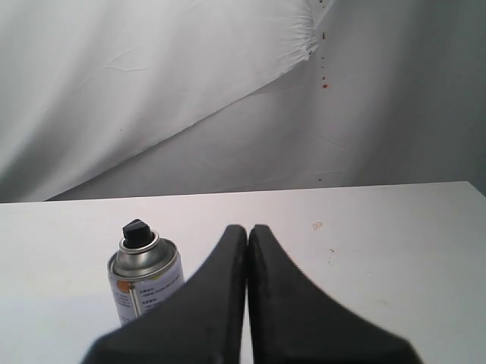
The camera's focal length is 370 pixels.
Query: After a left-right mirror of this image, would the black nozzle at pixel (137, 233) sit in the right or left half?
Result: right
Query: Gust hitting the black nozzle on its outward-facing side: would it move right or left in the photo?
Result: right
